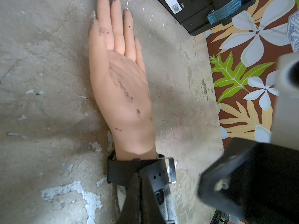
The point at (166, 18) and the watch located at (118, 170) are 34.1 cm apart.
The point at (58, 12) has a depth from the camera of 11.9 cm.
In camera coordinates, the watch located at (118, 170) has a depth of 11.7 cm.
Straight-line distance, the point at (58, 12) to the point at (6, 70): 7.4 cm.
